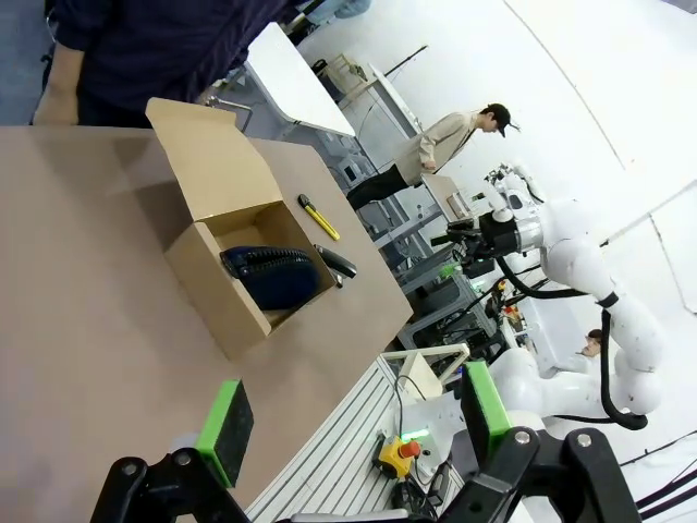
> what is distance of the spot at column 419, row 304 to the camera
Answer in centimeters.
297.0 cm
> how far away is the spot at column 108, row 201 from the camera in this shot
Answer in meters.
0.482 m
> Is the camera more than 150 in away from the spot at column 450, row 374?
no
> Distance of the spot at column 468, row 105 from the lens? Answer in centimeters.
383.9 cm
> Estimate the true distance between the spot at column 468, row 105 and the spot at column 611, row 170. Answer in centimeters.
167.8 cm
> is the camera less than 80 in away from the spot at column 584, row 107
no
